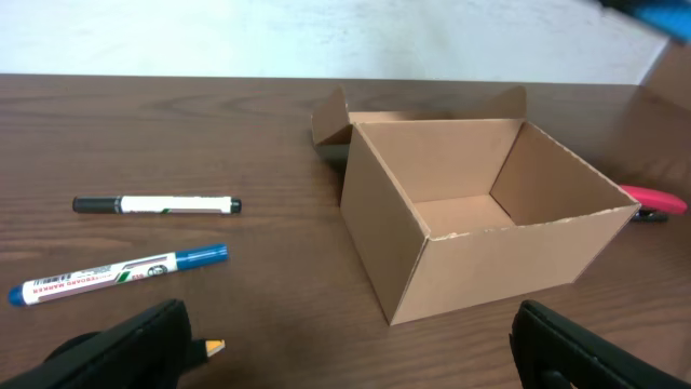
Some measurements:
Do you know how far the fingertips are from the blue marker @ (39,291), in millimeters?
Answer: about 252 millimeters
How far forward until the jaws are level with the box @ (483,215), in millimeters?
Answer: about 265 millimeters
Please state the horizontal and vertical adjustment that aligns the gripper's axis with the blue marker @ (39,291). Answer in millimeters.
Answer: left by 208 millimeters; down by 90 millimeters
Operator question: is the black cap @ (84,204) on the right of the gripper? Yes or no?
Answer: no
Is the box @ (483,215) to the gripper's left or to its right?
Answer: right
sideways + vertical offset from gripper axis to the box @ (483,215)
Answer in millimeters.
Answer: right by 148 millimeters; down by 118 millimeters
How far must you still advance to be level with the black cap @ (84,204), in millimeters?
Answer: about 196 millimeters
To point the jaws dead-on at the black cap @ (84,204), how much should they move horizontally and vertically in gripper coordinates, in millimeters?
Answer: left by 229 millimeters; down by 68 millimeters
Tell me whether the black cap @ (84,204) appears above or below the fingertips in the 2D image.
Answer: above
